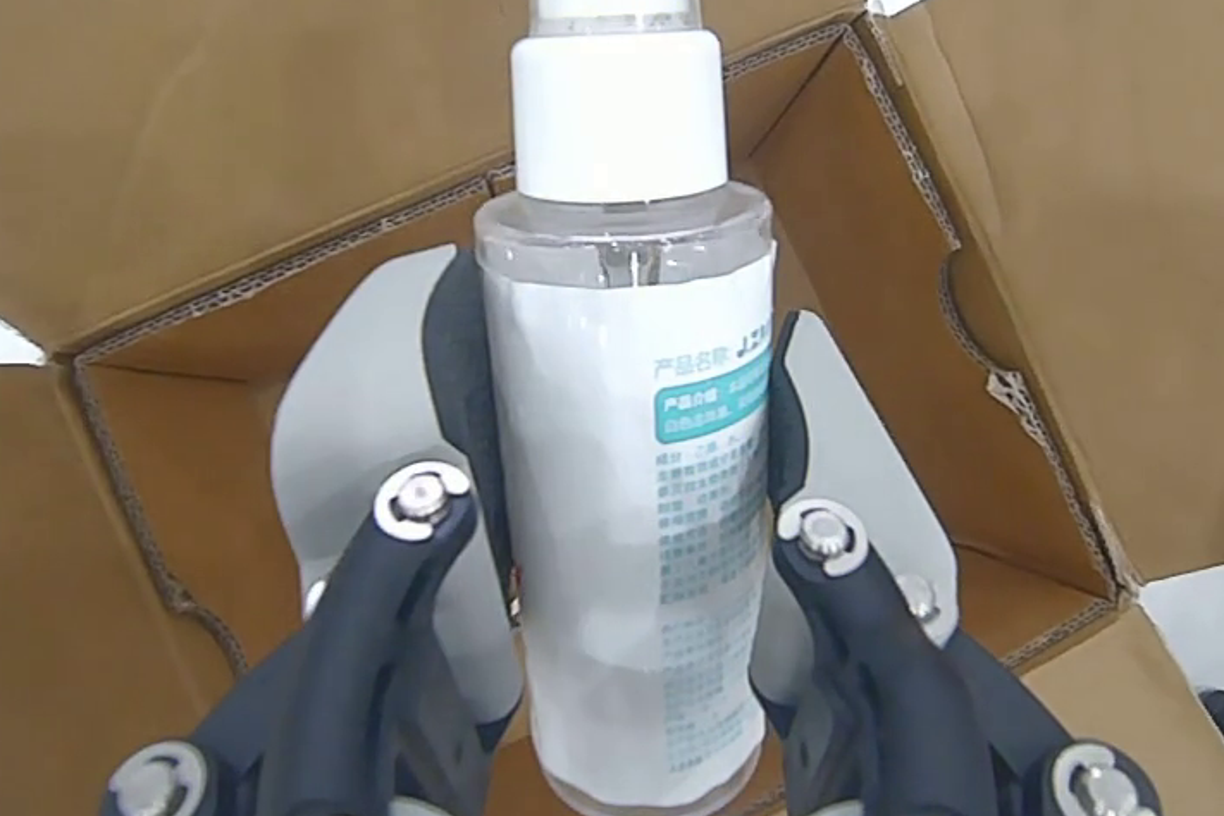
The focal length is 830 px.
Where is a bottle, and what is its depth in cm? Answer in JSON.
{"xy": [629, 262], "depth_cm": 9.6}
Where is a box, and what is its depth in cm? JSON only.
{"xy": [1102, 217], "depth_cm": 27.9}
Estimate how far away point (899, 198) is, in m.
0.325
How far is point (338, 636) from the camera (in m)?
0.076
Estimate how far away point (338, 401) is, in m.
0.099
